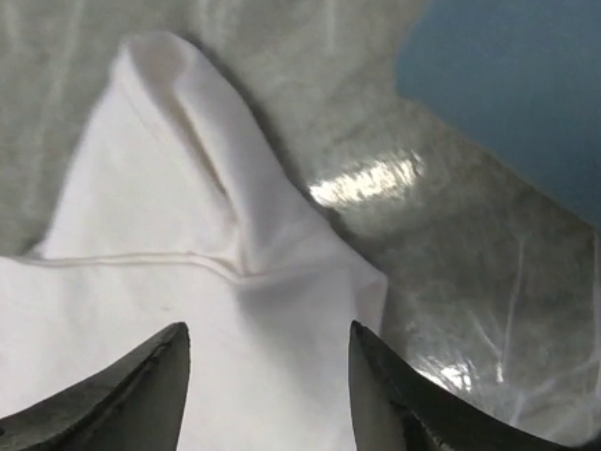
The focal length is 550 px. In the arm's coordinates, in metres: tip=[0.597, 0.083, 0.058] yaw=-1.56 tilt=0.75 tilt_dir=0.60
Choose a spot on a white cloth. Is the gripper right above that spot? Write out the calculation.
White cloth: at (181, 223)
Where the gripper would land: (308, 307)
Gap right in the picture ≈ -0.045 m
Gap up in the picture ≈ 0.024 m
Picture right, in the arm's axes = (cos(yaw), sin(yaw)) = (cos(-1.56), sin(-1.56)) = (0.011, -1.000)
Picture up, in the arm's axes = (-sin(yaw), cos(yaw)) = (1.000, 0.011)
Move = gap right × picture right + gap up × picture up = -0.045 × (0.011, -1.000) + 0.024 × (1.000, 0.011) = (0.024, 0.045) m
Goal = tip + move = (0.597, 0.083) + (0.024, 0.045) = (0.621, 0.128) m
Length of the move = √(0.024² + 0.045²) = 0.051 m
Lined up (within 0.02 m)? 0.051 ≥ 0.02, so no
